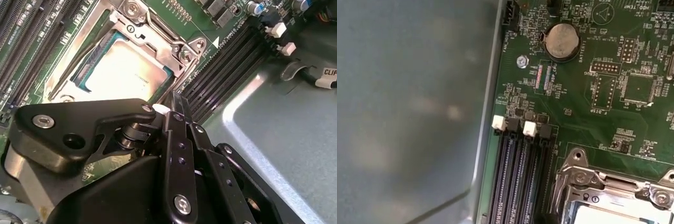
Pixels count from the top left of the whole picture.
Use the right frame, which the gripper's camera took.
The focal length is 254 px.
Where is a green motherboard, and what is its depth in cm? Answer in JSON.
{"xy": [641, 122], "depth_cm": 14.5}
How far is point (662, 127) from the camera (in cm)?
14.2
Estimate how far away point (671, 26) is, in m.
0.135
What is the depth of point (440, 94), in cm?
12.4
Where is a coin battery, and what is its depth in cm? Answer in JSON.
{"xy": [561, 40], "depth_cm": 14.8}
